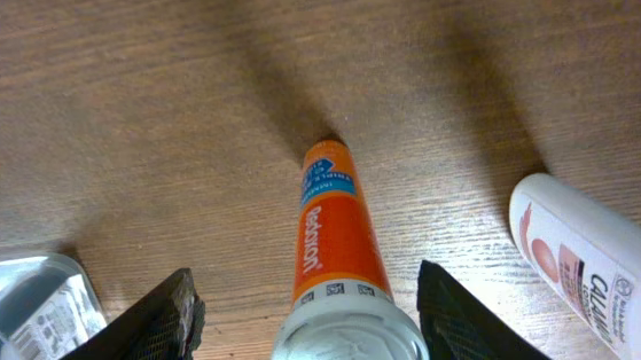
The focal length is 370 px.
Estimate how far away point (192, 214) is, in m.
0.224
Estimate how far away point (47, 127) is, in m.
0.212
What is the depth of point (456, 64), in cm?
18.8
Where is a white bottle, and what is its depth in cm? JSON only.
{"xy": [594, 255], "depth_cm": 14.3}
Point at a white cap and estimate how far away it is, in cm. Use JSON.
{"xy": [354, 327], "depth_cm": 7.5}
